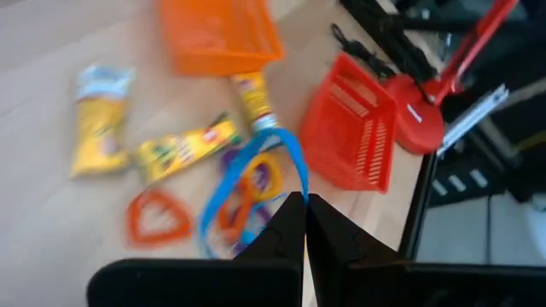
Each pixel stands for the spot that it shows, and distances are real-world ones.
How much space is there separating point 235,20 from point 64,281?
1.131 feet

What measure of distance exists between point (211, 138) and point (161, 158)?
0.052 meters

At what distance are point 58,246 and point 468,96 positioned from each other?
65.6 centimetres

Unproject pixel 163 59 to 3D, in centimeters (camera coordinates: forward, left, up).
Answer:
(29.7, 12.0, 10.6)

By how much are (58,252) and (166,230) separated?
7.5 centimetres

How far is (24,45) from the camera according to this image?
0.734 ft

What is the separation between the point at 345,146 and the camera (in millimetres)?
406

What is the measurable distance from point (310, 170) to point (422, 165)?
0.974 ft

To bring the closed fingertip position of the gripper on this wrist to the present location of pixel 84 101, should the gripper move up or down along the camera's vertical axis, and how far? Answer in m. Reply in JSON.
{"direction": "up", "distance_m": 0.064}

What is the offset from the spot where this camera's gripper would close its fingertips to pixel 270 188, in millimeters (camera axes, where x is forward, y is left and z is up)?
(195, 15, -14)

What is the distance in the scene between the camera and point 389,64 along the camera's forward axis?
57.1cm

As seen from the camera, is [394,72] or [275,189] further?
[394,72]

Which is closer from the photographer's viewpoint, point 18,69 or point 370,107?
point 18,69

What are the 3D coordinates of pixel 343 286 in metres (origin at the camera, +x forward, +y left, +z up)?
(0.060, -0.015, -0.028)

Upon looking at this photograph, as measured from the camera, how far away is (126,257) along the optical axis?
217 mm

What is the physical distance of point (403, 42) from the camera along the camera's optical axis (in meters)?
0.585

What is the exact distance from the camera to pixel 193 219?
0.841 ft

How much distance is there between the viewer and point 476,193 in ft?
2.146

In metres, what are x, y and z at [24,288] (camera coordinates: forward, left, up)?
(0.178, 0.163, -0.085)

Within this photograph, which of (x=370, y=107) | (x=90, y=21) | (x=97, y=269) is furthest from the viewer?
(x=370, y=107)

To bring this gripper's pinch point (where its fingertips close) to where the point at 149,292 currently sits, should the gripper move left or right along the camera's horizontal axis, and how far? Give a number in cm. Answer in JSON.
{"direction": "left", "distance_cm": 2.7}

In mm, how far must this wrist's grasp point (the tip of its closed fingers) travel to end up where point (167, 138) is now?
177

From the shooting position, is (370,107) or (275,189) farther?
(370,107)

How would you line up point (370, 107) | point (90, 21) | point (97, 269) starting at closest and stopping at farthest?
1. point (97, 269)
2. point (90, 21)
3. point (370, 107)

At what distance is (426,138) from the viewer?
0.486 metres

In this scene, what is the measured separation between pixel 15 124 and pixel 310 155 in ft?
0.887

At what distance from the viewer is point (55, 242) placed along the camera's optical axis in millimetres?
195
